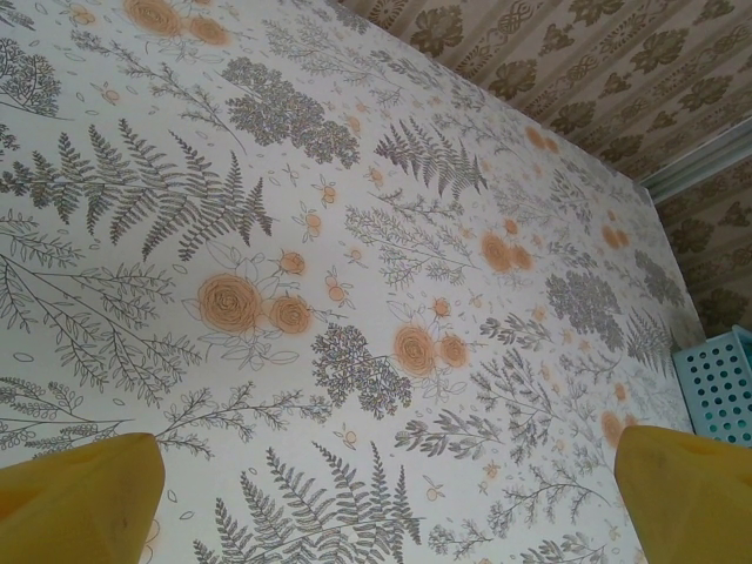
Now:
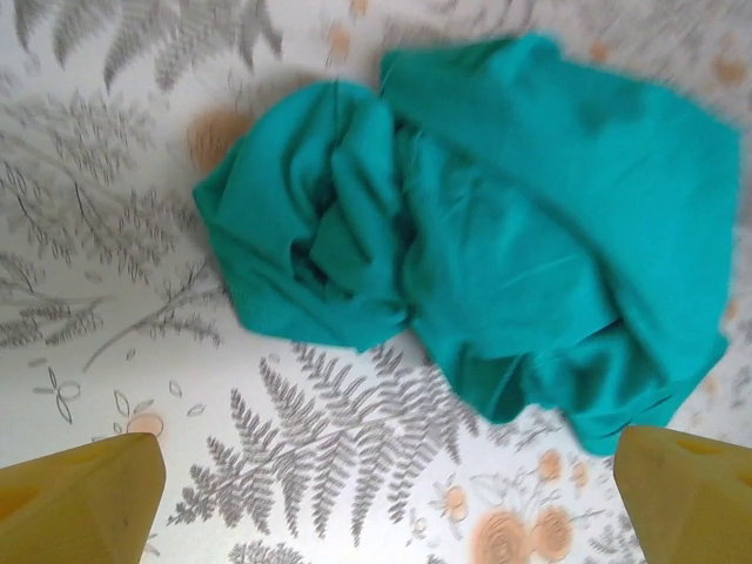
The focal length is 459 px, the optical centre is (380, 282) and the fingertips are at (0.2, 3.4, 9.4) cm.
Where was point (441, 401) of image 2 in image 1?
[388, 511]
